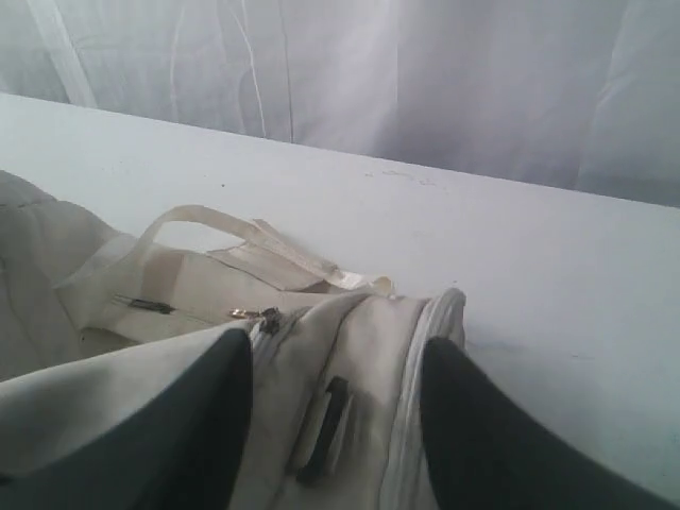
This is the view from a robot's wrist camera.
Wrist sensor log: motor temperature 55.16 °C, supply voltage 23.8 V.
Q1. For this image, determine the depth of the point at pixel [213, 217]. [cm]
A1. Close to 60.2 cm.

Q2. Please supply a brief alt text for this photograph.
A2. Robot gripper above crumpled beige fabric

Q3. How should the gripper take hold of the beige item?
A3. Pinch a fold of fabric gently.

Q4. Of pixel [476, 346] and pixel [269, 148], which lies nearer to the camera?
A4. Going with pixel [476, 346].

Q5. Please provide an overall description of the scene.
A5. A crumpled beige fabric item, which resembles a bag, lies on a plain white surface with a strap looping above it. Two dark gripper fingers extend into the view from the bottom edge. Pale, translucent sheeting hangs in the background.

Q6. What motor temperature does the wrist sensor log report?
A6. The reported motor temperature is 55.16 °C.

